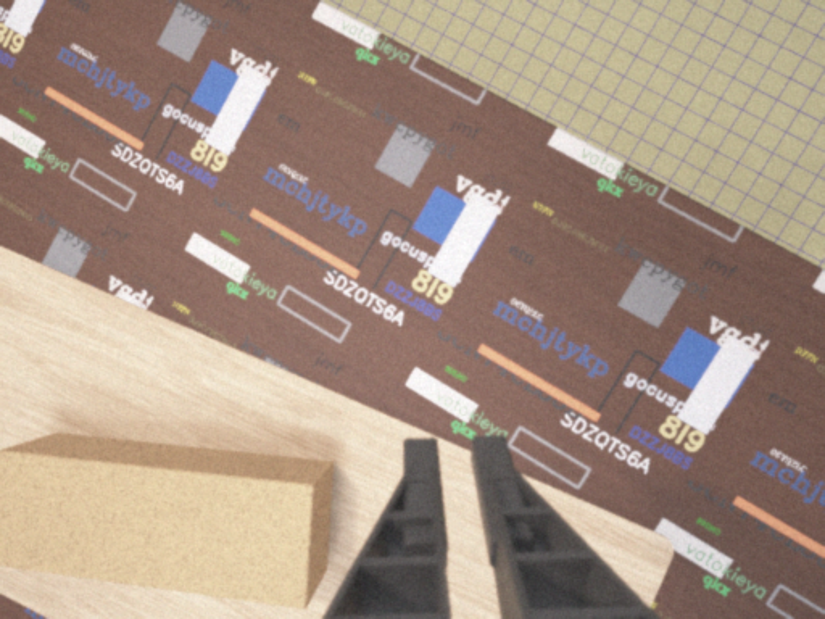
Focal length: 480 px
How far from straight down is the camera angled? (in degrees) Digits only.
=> 7
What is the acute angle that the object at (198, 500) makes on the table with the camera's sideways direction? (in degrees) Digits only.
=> 4
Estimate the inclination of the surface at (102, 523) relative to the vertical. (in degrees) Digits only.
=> 90
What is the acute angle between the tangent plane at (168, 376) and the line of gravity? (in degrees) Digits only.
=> 90
